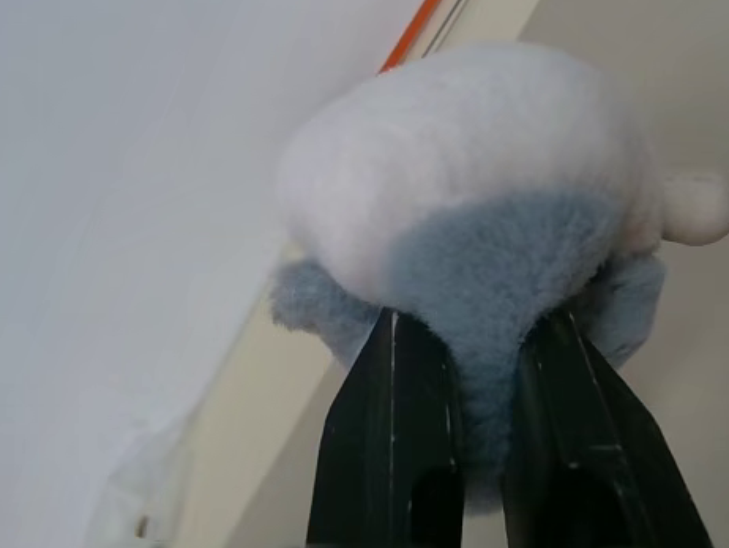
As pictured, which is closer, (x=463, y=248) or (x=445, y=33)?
(x=463, y=248)

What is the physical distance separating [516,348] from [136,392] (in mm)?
665

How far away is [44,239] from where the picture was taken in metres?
0.597

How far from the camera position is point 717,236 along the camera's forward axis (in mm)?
101

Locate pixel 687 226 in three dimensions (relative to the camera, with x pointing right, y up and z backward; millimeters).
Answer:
(53, 8, -97)

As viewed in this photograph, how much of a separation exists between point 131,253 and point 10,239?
10.5 centimetres

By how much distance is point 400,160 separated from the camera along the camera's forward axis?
79mm

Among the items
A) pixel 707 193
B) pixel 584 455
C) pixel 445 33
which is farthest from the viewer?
pixel 445 33

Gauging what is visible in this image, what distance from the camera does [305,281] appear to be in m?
0.090

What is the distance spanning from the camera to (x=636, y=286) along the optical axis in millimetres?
83

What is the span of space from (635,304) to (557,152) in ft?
0.082

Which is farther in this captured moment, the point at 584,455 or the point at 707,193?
the point at 707,193

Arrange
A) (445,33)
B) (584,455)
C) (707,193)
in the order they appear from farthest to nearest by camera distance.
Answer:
1. (445,33)
2. (707,193)
3. (584,455)

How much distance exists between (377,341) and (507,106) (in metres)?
0.035

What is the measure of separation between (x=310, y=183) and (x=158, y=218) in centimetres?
58.5

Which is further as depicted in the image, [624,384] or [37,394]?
[37,394]

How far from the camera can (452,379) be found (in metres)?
0.069

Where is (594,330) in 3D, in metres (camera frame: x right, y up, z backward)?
(0.032, -0.008, -0.084)

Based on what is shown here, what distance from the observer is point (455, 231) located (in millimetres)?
76

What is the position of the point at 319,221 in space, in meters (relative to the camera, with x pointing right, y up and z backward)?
(-0.006, 0.007, -0.084)

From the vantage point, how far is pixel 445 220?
0.249 feet

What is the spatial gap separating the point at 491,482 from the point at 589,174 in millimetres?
40

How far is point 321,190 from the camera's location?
0.084m
